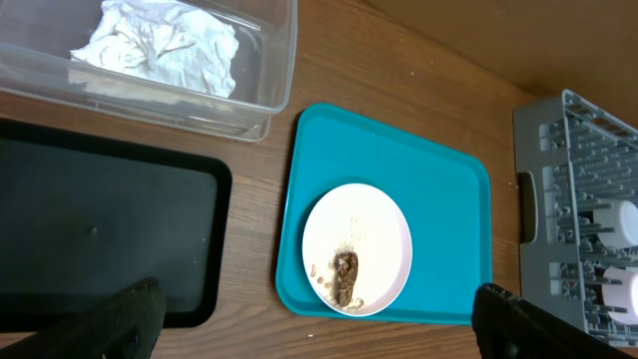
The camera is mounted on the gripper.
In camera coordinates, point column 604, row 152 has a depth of 0.750m.
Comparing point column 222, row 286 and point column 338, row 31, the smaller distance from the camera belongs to point column 222, row 286.
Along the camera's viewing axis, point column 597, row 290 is 0.660m out.
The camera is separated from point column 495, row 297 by 0.084m.
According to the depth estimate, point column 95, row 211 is 0.346m from the camera.
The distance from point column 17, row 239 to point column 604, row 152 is 1.064m.
